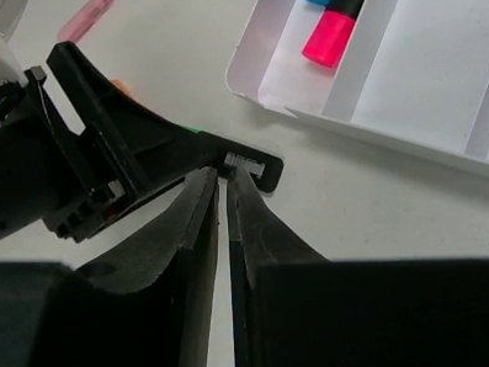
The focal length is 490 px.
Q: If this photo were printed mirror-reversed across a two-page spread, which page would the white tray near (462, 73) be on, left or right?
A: Left
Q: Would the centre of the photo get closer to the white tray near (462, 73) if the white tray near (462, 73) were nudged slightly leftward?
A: Yes
